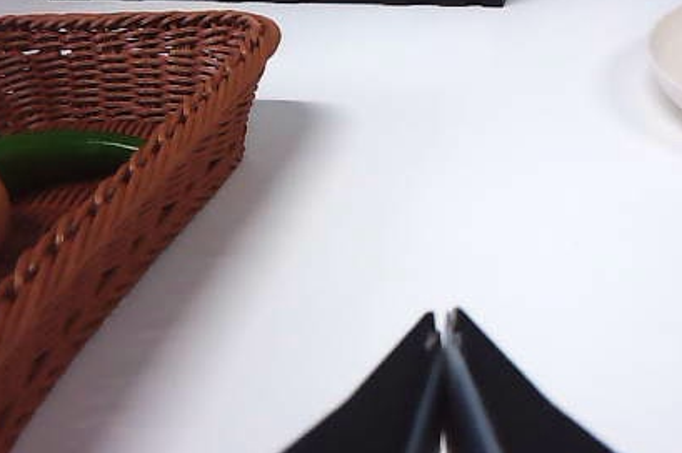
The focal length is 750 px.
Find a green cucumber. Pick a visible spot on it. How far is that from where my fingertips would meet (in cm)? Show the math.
Where the fingertips would meet: at (451, 366), depth ≈ 12.3 cm
Green cucumber: at (40, 159), depth ≈ 33.9 cm
Ahead = object depth - fingertip depth = 33.9 - 12.3 = 21.6 cm
Right of the fingertips ≈ -18.2 cm
Down from the fingertips ≈ -4.2 cm
Straight-line distance = √(ahead² + right² + down²) = √(21.6² + (-18.2)² + (-4.2)²) = 28.6 cm
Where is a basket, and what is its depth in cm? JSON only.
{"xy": [167, 79], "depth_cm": 39.9}
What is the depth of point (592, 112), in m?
0.410
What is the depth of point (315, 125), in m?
0.422
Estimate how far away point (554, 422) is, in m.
0.091
